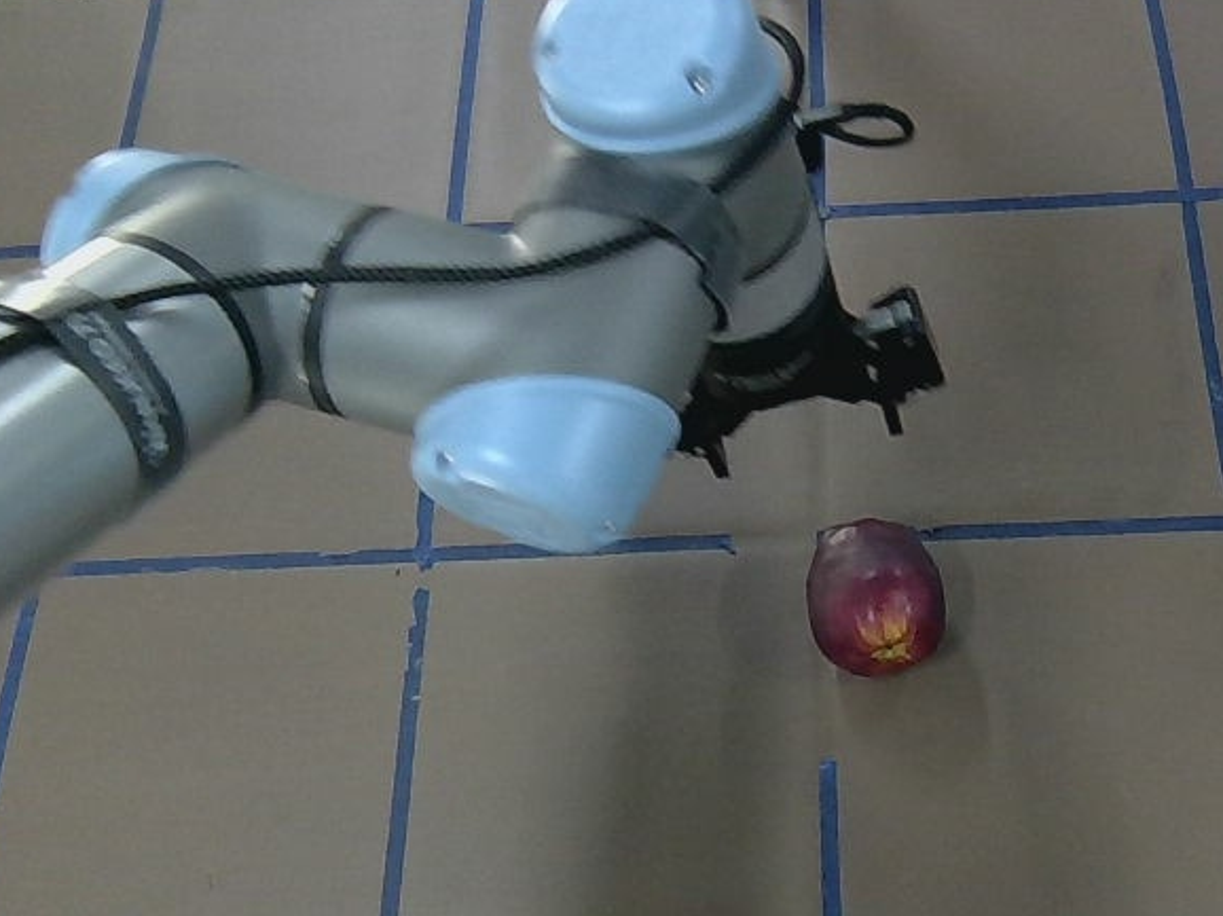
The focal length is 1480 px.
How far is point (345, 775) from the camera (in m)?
0.838
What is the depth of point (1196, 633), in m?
0.846
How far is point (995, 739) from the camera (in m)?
0.829
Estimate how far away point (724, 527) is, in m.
0.894
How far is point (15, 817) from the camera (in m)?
0.836
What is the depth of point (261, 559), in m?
0.901
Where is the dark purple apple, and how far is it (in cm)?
(877, 599), 79.0 cm
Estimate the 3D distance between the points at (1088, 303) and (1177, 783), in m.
0.316
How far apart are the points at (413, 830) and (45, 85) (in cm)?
64.2
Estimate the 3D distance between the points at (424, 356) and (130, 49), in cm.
77.9
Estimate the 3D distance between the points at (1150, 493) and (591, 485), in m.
0.509
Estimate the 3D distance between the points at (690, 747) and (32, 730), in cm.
38.9
